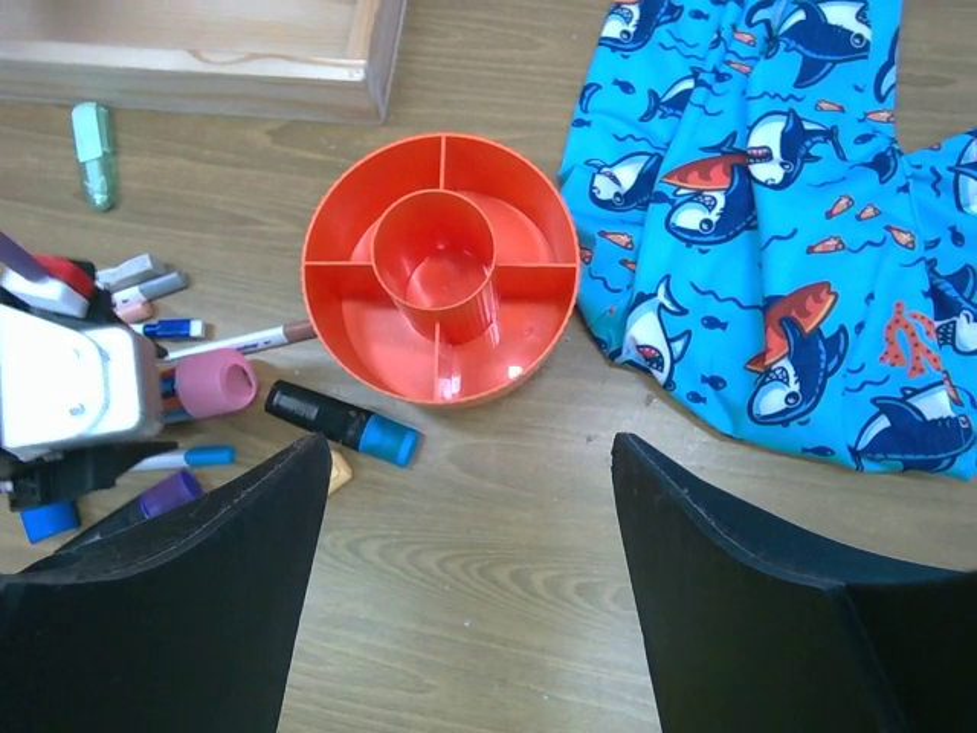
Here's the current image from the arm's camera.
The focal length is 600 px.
Say how far the tool tip is from the blue shark-print cloth at pixel (764, 199).
29.1 cm

